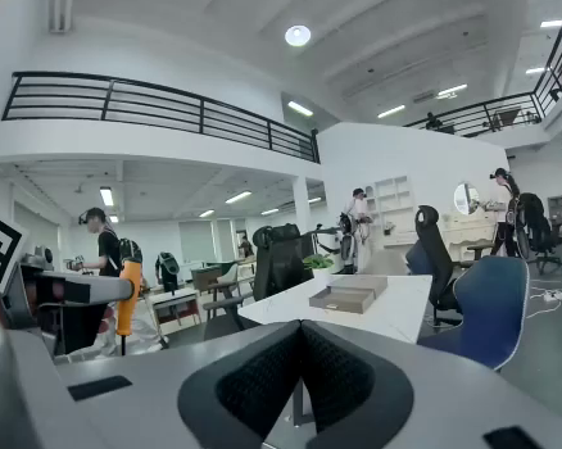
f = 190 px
- What's the camera's distance to the spot at column 159, row 169? (Unit: feet) A rough figure will do.
- about 11 feet
- What distance is the spot at column 390, row 100 from the camera at? (Unit: feet) A rough figure will do.
- about 19 feet
- camera to the spot at column 316, row 250 longer than camera to the spot at column 303, row 195? Return a boolean.
- false
- checking depth order, the spot at column 356, row 131 or the spot at column 222, row 123 nearer the camera?
- the spot at column 222, row 123
- Please report the distance between the lens and the spot at column 403, row 118. (Unit: feet) A rough figure will do.
- about 20 feet
